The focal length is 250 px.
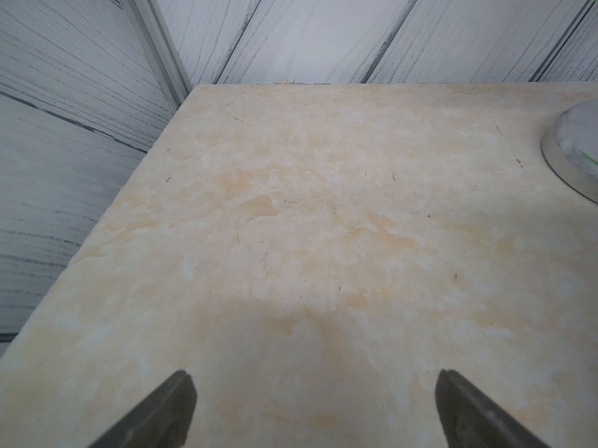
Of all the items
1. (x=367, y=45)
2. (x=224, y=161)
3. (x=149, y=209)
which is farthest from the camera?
(x=367, y=45)

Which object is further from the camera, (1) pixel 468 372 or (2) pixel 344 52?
(2) pixel 344 52

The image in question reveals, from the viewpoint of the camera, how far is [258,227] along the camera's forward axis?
21.9cm

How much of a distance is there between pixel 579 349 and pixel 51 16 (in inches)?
19.65

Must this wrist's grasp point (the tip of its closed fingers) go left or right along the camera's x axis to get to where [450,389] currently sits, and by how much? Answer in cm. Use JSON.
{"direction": "right", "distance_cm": 4.7}

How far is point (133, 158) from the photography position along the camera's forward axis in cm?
34.2

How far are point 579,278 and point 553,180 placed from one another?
0.099m

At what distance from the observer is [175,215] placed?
0.235m

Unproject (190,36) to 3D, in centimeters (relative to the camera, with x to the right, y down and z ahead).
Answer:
(-14.3, -23.1, 34.9)

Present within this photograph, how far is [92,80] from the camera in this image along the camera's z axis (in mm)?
296

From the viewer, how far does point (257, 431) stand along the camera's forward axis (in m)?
0.133

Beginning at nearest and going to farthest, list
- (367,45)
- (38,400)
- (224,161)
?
(38,400) < (224,161) < (367,45)

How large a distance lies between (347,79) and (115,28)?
29.7cm

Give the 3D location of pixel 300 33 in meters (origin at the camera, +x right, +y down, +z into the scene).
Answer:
(0.003, -0.225, 0.329)

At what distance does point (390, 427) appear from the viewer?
0.423 ft

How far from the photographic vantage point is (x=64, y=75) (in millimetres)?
268

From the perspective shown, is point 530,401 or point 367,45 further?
point 367,45

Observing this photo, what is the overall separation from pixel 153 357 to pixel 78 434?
0.048m

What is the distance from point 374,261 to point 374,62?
0.920ft

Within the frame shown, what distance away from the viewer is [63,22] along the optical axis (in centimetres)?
26.9

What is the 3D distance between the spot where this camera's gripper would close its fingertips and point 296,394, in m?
0.064

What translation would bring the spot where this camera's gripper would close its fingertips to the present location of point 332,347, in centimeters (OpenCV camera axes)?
(1.8, 1.9, 6.4)

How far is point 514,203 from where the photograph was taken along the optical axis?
21.5 cm

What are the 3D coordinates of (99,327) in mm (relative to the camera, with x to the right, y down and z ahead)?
(-140, 68, 176)

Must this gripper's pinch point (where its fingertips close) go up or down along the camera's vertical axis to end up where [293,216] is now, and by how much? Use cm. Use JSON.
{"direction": "up", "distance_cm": 6.1}

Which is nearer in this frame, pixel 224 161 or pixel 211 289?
pixel 211 289

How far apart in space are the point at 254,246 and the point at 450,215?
16.9cm
